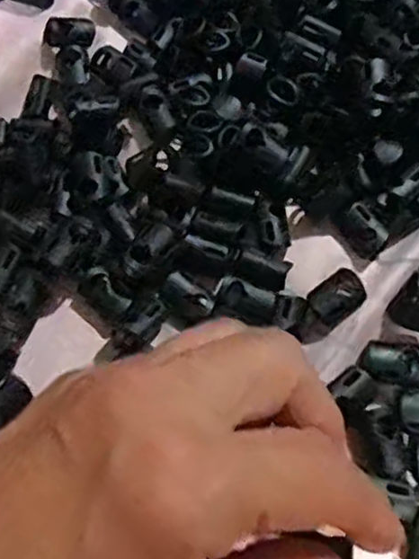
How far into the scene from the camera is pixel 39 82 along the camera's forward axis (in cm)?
26.0

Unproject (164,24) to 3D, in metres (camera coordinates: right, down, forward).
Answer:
(-0.020, -0.109, 0.267)

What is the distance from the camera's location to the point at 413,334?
24.9 cm

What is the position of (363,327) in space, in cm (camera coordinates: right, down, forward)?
(5.5, 1.5, 24.6)

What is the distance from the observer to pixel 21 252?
0.244m

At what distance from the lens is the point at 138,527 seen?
16.0 cm

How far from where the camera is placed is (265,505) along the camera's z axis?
6.64 inches

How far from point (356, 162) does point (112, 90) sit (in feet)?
0.327

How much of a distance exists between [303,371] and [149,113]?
0.379 feet

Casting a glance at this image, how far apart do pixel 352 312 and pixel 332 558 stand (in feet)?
0.259

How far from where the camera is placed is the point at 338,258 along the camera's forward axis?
255 mm

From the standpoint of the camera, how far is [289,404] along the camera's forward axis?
19.8 centimetres

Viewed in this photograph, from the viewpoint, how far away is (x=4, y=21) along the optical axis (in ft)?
0.881

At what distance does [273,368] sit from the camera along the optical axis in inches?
7.61

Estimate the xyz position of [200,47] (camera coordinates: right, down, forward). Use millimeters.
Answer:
(-3, -97, 262)
